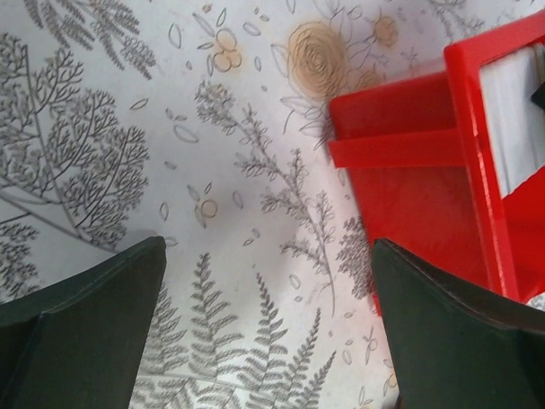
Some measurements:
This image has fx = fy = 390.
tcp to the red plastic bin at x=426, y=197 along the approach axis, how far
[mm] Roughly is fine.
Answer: 26mm
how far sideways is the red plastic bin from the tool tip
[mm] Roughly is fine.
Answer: Right: 69mm
